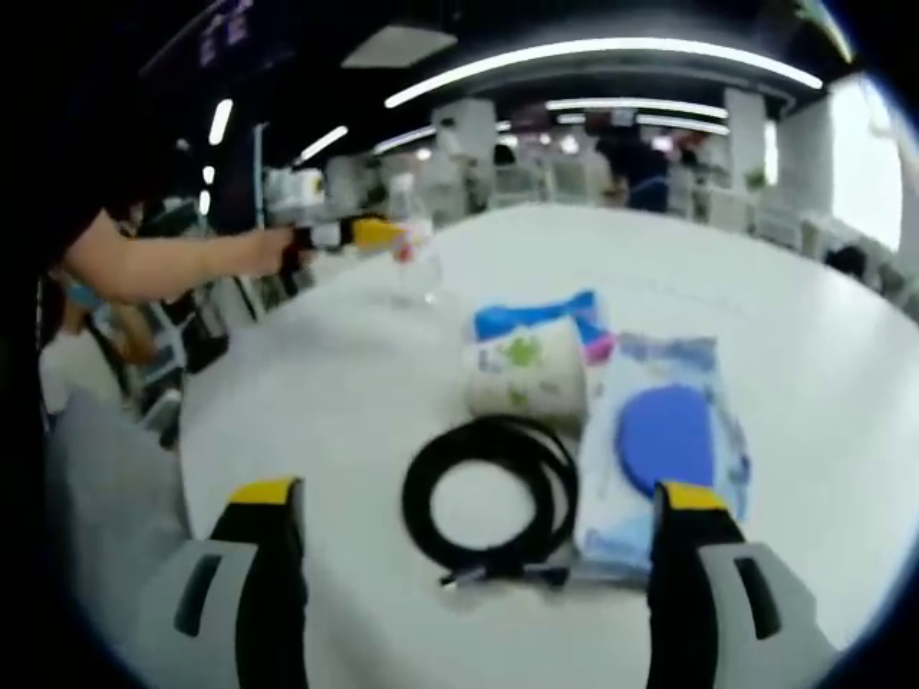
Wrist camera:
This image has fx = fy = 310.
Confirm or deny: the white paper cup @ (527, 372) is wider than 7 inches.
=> nope
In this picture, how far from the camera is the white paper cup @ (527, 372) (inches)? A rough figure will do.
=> 7 inches
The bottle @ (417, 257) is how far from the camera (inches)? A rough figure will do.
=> 15 inches
